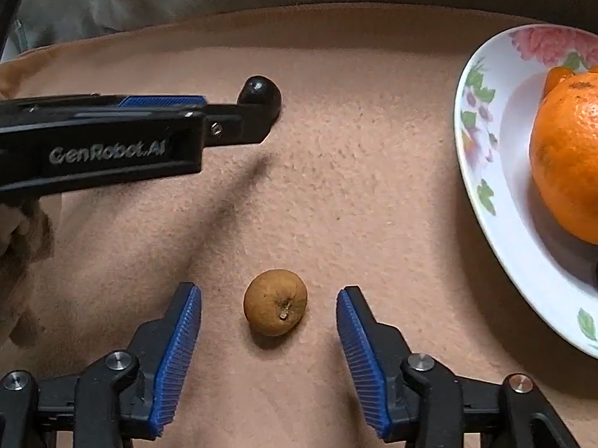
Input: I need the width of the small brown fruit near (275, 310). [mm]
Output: 25 millimeters
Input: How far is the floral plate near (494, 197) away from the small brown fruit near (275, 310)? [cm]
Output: 9.6 centimeters
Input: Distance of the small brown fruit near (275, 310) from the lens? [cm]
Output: 13.1 centimeters
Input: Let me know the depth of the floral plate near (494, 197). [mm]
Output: 117 millimeters
